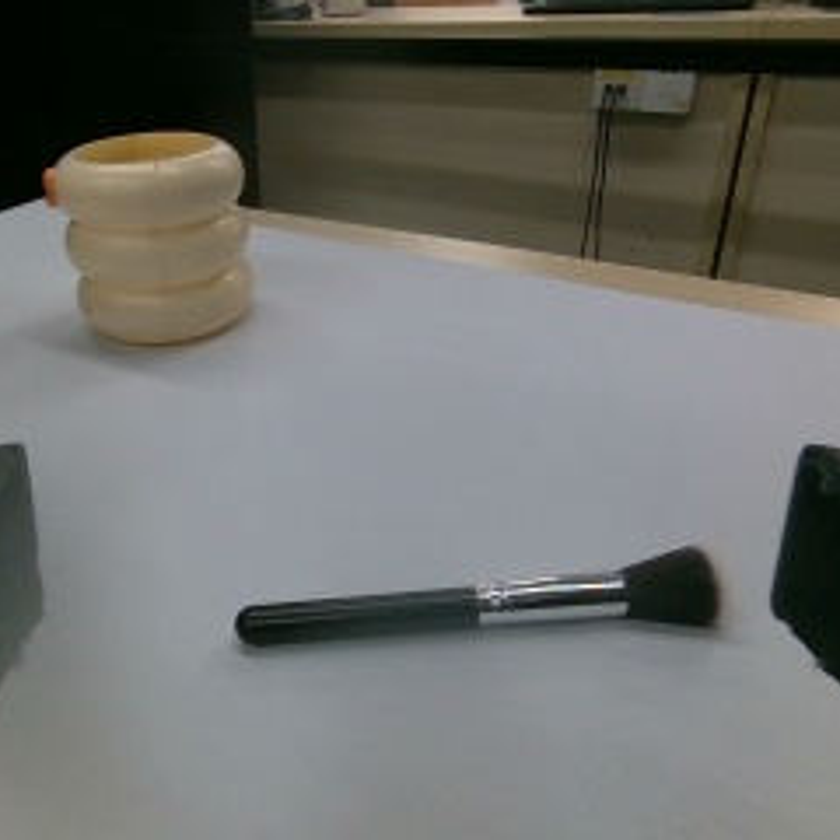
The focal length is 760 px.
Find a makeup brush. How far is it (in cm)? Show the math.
Pixel: (477, 600)
Endpoints: (245, 606), (717, 587)
Apparent size = √((717 − 245)² + (606 − 587)²) = 472 px
Physical size ≈ 14.4 cm
Distance = focal length × physical size ÷ apparent size = 760 × 14.4 ÷ 472 = 23.2 cm
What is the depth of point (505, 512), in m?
0.28
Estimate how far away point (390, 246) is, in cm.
61.1
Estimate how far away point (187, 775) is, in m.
0.20
